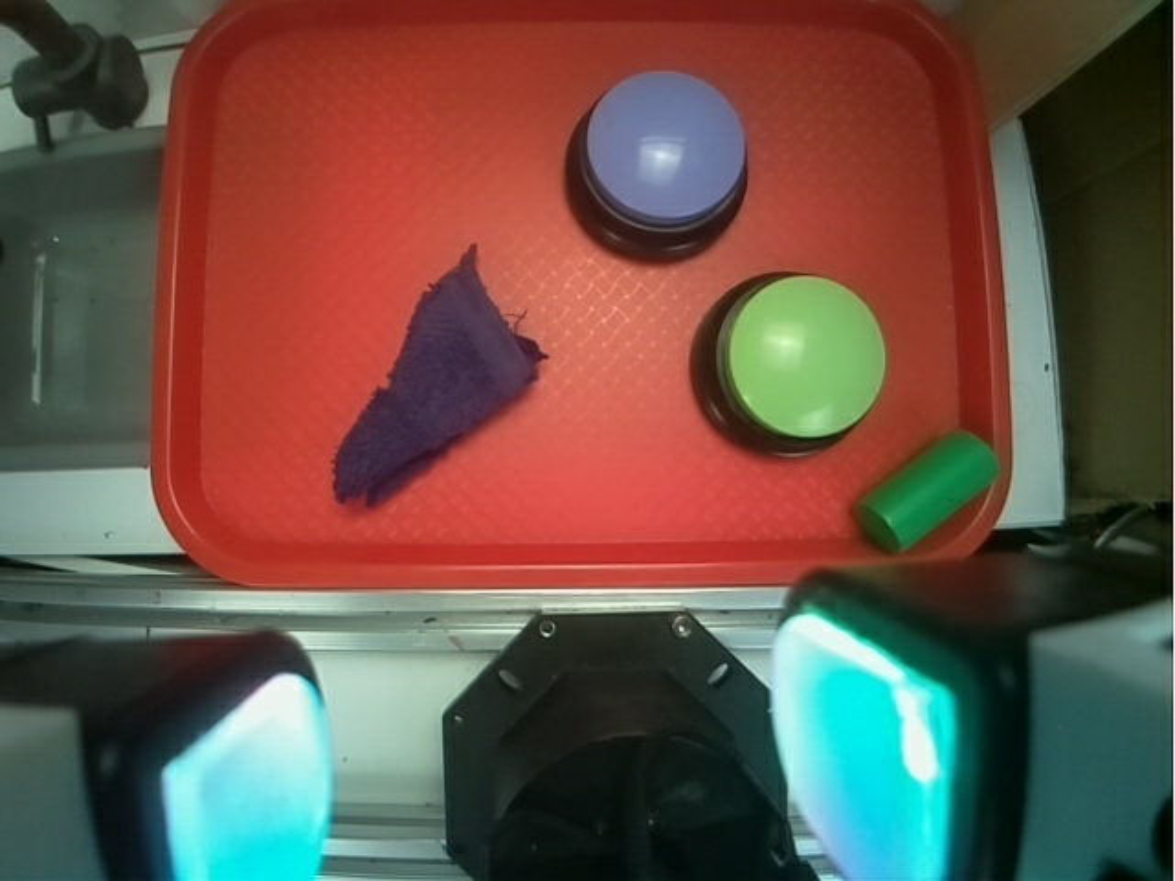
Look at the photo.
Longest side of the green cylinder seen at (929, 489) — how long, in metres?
0.072 metres
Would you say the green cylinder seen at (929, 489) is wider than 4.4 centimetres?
no
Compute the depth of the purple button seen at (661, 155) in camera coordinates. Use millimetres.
264 millimetres
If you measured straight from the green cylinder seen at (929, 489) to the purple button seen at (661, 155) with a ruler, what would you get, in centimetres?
19.6 centimetres
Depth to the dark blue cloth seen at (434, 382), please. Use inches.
11.2 inches
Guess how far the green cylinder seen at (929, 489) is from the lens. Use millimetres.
275 millimetres
